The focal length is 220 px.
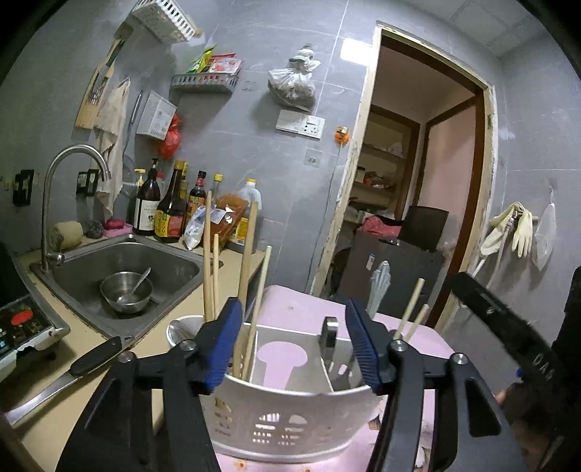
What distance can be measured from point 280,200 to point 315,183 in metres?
0.139

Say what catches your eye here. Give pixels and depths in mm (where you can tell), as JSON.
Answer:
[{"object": "chopsticks", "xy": [245, 261]}, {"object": "sink", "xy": [116, 261], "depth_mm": 515}, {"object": "holder", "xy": [291, 414], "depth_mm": 118}, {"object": "knife", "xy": [329, 336], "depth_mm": 169}]

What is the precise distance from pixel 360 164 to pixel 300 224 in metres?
1.525

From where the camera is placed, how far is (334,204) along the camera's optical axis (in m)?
0.801

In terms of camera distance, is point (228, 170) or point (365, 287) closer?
point (228, 170)

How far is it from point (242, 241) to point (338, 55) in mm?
857

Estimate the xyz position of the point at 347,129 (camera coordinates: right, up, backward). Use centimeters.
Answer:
(20.3, 41.7, -71.5)

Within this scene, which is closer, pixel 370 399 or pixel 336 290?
pixel 370 399

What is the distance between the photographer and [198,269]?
549mm

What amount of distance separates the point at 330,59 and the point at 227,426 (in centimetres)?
107.4

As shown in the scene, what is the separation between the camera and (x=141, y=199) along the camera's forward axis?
1.949 ft

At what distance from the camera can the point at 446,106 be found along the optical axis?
50.06 inches

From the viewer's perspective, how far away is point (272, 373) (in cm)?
26.7

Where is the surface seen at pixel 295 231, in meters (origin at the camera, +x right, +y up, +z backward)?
(0.015, 0.048, -0.822)

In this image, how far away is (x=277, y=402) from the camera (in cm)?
11.4

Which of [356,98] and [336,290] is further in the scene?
[336,290]

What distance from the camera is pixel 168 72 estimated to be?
0.560m

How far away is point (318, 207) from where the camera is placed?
80.3 centimetres
